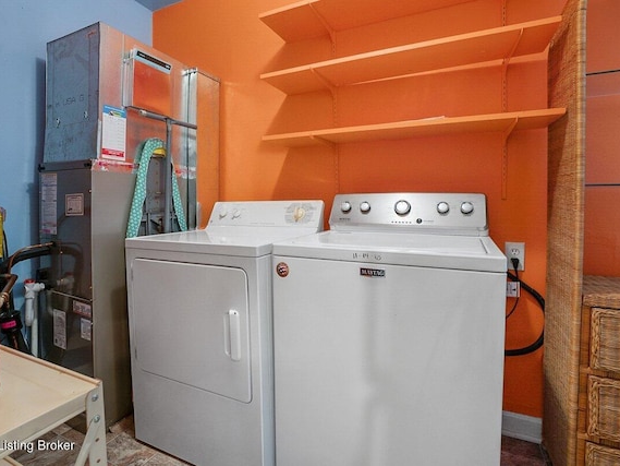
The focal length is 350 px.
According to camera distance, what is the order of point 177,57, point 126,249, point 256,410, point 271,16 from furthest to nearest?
point 177,57 > point 271,16 > point 126,249 > point 256,410

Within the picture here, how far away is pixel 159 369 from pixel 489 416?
4.28 ft

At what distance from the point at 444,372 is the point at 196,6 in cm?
278

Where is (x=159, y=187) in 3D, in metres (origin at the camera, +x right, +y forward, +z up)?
(-0.86, 1.99, 0.26)

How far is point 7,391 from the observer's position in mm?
724

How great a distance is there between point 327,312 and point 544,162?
4.15 feet

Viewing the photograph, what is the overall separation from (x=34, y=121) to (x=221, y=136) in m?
1.06

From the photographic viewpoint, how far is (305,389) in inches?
52.0

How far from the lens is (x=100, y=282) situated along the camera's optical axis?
168cm

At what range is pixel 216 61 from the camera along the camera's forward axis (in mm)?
2467

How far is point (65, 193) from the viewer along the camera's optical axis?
1.72m

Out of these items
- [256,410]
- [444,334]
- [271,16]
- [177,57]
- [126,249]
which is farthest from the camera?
[177,57]

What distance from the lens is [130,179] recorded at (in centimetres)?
182

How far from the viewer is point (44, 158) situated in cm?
188

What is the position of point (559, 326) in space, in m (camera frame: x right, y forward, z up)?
(0.98, 1.43, -0.37)

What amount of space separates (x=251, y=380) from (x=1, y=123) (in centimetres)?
182

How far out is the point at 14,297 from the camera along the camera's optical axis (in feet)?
6.05

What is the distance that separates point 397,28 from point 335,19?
341 millimetres

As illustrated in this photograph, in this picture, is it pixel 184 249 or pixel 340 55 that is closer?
pixel 184 249

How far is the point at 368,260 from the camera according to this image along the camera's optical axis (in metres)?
1.20

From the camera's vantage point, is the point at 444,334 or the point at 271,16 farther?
the point at 271,16

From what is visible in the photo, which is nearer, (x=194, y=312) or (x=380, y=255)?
(x=380, y=255)

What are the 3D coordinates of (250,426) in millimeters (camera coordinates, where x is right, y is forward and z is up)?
(-234, 1368, -748)
